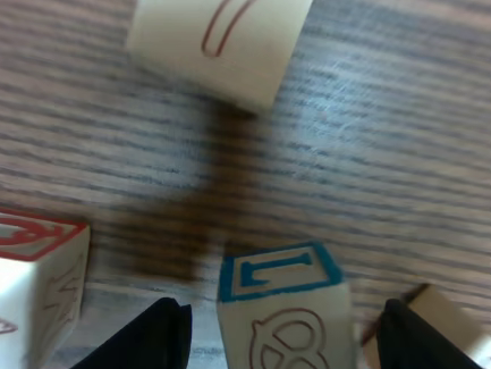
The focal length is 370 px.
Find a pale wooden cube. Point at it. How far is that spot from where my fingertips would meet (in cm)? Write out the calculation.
Where the fingertips would meet: at (269, 319), depth ≈ 9.5 cm
Pale wooden cube: at (284, 303), depth ≈ 8.0 cm
Ahead = object depth − fingertip depth = 8.0 − 9.5 = -1.5 cm
Right of the fingertips ≈ 0.3 cm
Down from the fingertips ≈ -0.9 cm
Straight-line distance = √(ahead² + right² + down²) = √((-1.5)² + 0.3² + (-0.9)²) = 1.8 cm
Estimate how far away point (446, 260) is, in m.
0.115
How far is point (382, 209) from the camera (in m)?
0.111
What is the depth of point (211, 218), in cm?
10.7
